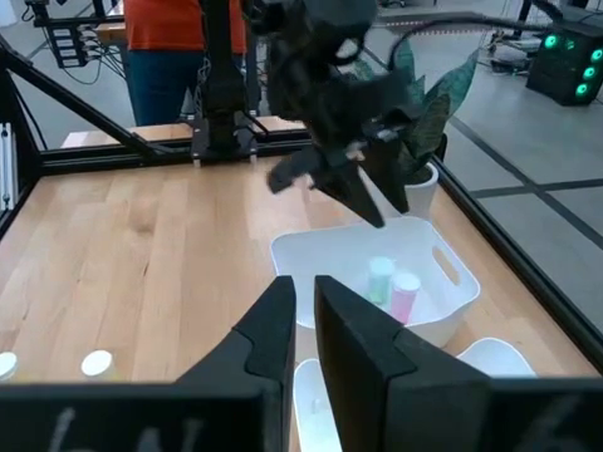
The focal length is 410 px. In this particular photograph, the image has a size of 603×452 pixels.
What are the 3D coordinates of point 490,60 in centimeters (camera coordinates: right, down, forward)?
(169.2, -148.7, 377.5)

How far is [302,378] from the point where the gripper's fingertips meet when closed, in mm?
267

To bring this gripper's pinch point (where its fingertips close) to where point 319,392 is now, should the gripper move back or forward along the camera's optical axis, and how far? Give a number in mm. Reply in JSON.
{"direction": "forward", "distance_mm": 261}

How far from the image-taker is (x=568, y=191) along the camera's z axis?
2.277m

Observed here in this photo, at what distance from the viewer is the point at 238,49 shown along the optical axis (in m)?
0.689

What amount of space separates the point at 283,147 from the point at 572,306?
0.517 m

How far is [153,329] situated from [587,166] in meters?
2.774

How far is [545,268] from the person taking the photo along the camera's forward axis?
1.793 m

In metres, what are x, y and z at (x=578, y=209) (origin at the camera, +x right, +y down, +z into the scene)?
(1.389, -0.086, 2.151)

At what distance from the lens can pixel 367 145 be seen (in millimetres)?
415

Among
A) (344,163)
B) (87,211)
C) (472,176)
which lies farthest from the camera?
(472,176)

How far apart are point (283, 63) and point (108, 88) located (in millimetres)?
3038

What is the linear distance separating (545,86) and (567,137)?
837mm

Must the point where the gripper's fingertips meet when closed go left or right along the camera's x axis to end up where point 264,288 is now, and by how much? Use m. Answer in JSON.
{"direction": "left", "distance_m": 0.049}

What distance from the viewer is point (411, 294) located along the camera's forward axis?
441 millimetres

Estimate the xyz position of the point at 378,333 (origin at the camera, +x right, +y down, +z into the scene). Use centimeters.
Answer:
(1.4, 1.9, 7.4)

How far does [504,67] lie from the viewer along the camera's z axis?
3719mm

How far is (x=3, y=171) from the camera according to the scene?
645mm

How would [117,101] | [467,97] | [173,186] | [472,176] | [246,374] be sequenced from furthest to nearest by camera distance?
[467,97]
[117,101]
[472,176]
[173,186]
[246,374]

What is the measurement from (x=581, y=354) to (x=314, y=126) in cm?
36.6

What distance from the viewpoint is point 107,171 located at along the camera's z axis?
0.738 m

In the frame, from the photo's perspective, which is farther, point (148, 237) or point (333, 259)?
point (148, 237)

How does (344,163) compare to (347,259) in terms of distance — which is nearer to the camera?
(344,163)

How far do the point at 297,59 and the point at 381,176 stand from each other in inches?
5.66

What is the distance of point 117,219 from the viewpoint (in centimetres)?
62.3

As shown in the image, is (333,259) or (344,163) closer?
(344,163)

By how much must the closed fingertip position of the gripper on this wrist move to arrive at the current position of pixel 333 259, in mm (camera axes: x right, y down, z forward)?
(37, 23, 397)
